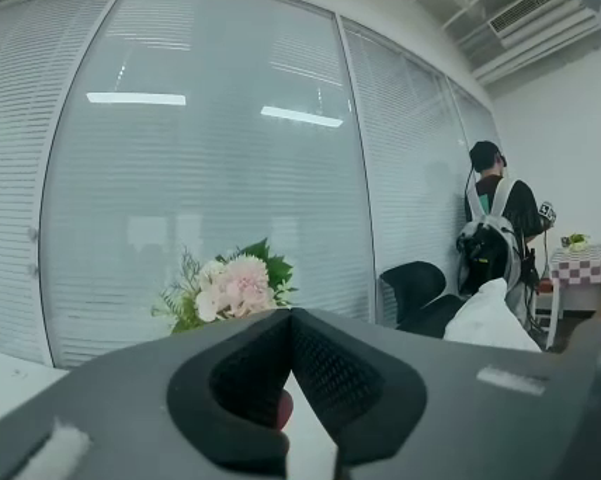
Operator: quick q: the spot at pixel (x=98, y=157) under 27 cm from the cam? Reply YES or NO.
Robot: NO
Operator: Looking at this photo, what's the depth of the spot at pixel (x=200, y=86)? Use centimeters. Digits only.
Robot: 52.0
Operator: Estimate how far from the lens the spot at pixel (x=374, y=208) is. Use centimeters. Digits only.
Robot: 78.5
Operator: Which is further into the scene, the spot at pixel (x=230, y=216) or the spot at pixel (x=407, y=94)?
Robot: spot at pixel (x=407, y=94)
Operator: How far is the spot at pixel (x=278, y=209) from me, looking through this camera? Use centimeters. Digits only.
Robot: 63.2
